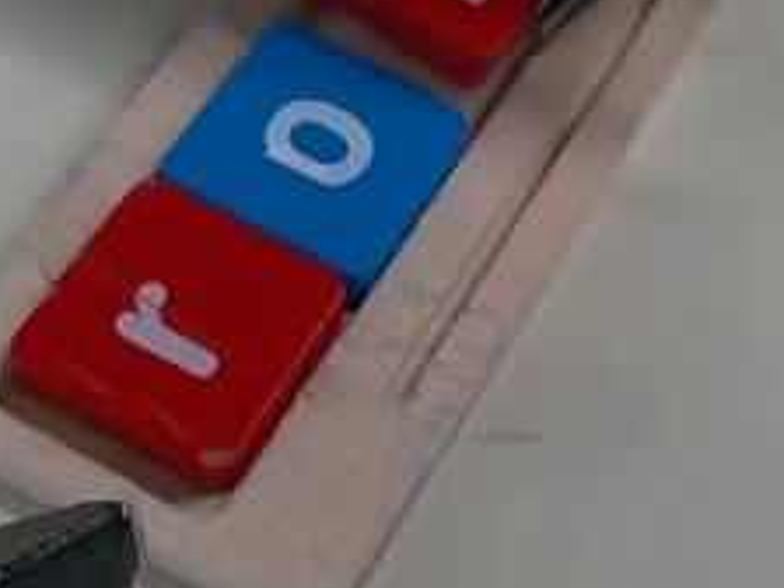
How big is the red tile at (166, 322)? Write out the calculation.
Physical size: about 3.2 cm
Endpoints: (70, 269), (296, 395)
Size in the image = sqrt((296 - 70)^2 + (395 - 269)^2) = 259 px
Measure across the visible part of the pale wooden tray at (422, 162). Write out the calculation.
Physical size: about 6.0 cm
Endpoints: (200, 24), (563, 250)
Size in the image = sqrt((563 - 200)^2 + (250 - 24)^2) = 428 px
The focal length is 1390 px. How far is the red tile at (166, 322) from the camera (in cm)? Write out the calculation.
Depth = focal length * physical size / size in the image = 1390 * 3.2 / 259 = 17.2 cm
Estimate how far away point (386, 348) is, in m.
0.178
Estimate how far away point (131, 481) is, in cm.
16.5
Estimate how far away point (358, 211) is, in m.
0.180
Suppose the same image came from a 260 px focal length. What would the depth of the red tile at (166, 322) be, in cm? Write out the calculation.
Depth = focal length * physical size / size in the image = 260 * 3.2 / 259 = 3.2 cm
